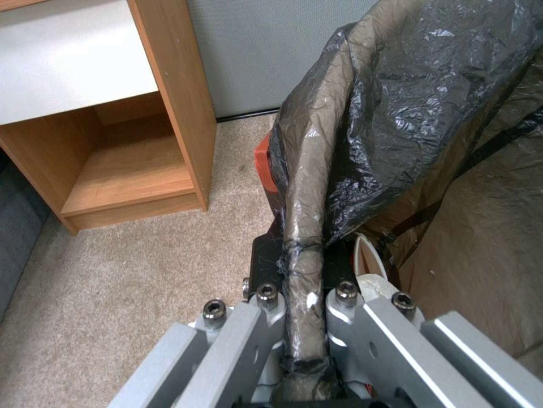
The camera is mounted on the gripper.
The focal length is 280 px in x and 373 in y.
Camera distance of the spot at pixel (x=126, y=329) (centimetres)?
60.4 cm
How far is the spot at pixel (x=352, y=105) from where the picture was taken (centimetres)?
13.8 cm
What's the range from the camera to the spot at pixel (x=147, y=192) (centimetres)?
72.7 cm
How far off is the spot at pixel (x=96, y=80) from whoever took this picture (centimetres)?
53.9 cm
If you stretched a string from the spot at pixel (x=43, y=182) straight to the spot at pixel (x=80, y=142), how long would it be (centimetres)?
16.1 cm
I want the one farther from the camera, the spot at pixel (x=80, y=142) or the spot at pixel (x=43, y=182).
The spot at pixel (x=80, y=142)
